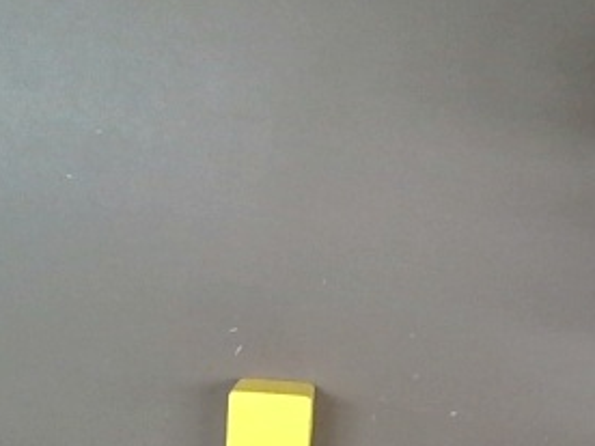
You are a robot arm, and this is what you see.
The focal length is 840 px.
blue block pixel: Not in the image.
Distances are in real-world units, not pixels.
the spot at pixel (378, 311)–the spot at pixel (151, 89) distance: 200 millimetres.
